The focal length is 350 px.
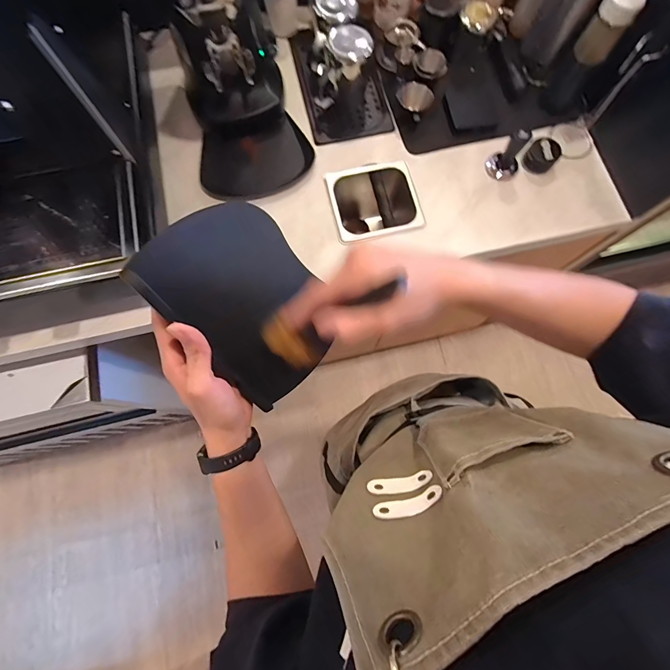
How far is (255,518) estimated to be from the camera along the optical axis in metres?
0.358

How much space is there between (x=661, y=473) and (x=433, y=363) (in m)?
1.320

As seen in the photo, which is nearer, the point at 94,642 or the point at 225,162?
the point at 225,162

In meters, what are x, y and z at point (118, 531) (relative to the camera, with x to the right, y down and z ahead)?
(-0.808, 0.732, 1.298)

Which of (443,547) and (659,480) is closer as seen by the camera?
(659,480)

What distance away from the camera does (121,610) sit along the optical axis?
4.119 ft

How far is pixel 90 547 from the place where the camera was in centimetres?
129.0

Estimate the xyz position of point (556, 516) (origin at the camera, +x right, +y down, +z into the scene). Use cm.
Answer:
(13.4, 10.9, 21.0)

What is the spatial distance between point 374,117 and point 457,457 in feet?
2.367

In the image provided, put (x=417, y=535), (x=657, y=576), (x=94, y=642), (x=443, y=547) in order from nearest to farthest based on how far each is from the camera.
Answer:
1. (x=657, y=576)
2. (x=443, y=547)
3. (x=417, y=535)
4. (x=94, y=642)

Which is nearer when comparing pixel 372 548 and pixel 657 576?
pixel 657 576

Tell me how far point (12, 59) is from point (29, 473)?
144.0cm

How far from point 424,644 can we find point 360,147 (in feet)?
2.531

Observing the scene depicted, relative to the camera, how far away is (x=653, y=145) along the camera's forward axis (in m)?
0.647

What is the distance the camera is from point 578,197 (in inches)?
27.33

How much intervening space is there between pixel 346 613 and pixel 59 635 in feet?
5.494

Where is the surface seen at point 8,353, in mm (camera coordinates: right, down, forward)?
(-582, 33, 621)

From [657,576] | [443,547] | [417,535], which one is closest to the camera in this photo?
[657,576]

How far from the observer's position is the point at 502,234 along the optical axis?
0.684 metres

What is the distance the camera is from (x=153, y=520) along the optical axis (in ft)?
4.305

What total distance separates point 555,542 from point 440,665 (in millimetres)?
88

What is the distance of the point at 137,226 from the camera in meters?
0.530

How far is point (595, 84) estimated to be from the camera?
2.164 ft
